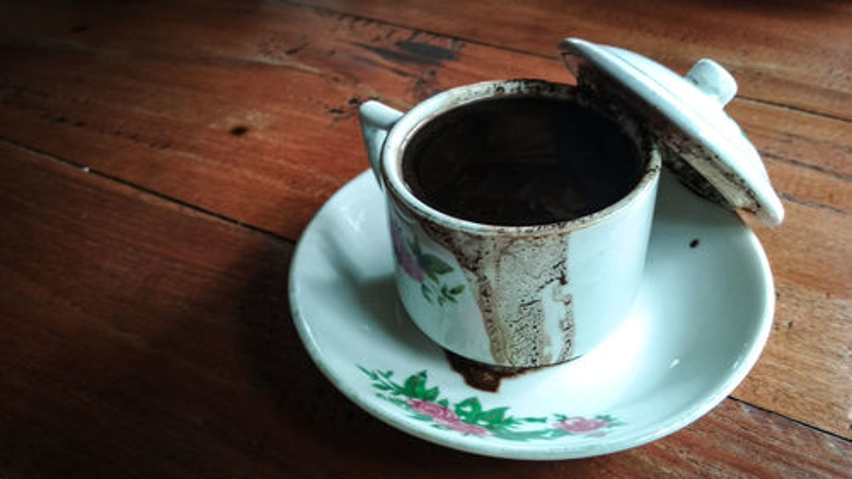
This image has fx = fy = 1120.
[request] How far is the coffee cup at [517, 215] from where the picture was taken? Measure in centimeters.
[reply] 32.7 cm
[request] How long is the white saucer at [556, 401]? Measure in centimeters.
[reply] 14.2 cm
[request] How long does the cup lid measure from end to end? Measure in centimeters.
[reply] 7.9 cm
